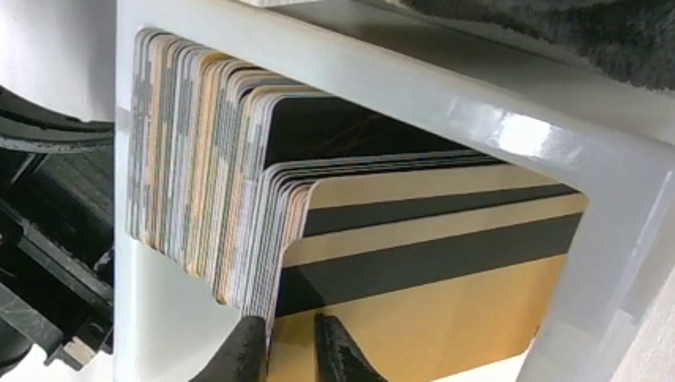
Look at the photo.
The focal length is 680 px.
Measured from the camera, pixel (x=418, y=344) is 164 mm away.
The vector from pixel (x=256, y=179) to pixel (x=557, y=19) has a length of 62 mm.
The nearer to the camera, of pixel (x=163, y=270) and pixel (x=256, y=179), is pixel (x=256, y=179).
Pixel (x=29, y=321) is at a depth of 206 mm.
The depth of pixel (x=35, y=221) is 214 mm.
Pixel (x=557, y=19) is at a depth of 114 mm.
